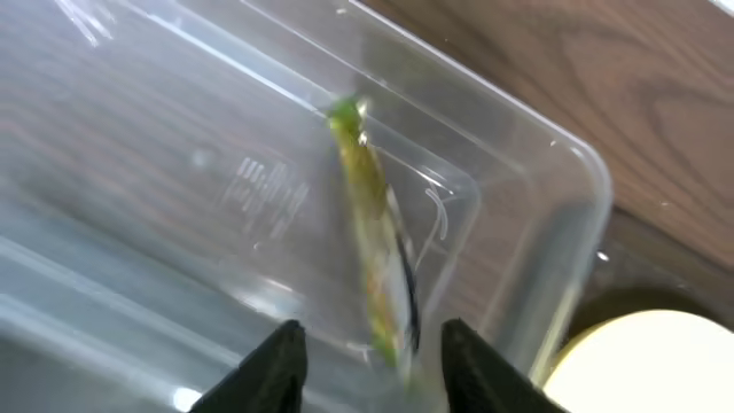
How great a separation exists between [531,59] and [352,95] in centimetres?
12.5

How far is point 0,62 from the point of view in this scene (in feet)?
0.645

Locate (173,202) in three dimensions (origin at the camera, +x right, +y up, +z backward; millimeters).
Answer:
(-108, 3, -204)

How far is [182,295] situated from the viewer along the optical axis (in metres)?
0.201

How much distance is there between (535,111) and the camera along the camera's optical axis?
246 mm

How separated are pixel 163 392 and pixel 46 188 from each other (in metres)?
0.125

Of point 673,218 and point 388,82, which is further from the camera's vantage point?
point 673,218

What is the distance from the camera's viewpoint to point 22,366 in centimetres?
18.7

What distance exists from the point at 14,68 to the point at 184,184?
0.106 m

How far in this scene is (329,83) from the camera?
225mm

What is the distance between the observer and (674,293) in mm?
250

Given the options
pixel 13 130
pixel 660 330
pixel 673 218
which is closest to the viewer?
pixel 13 130

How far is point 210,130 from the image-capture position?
211 mm

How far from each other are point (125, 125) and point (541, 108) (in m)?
0.254

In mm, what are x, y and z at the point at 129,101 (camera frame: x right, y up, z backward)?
(-134, 59, -205)

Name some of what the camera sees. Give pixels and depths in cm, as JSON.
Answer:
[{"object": "tub", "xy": [172, 196], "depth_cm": 20.4}]

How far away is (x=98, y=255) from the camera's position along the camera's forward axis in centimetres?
19.6

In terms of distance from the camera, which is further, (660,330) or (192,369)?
(660,330)
